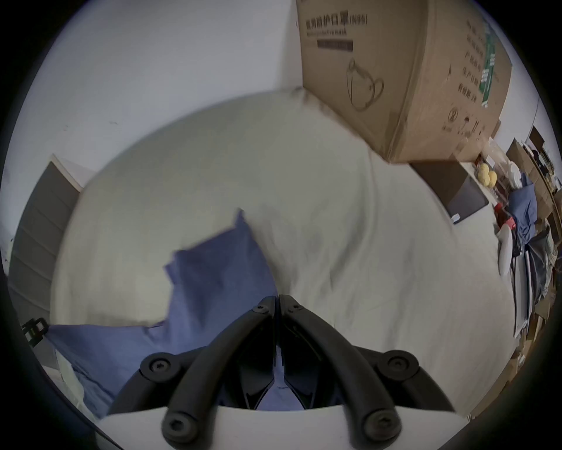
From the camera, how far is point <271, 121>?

15.6 in

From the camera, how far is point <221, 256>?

8.4 in

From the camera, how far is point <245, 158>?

12.6 in

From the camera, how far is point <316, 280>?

7.6 in

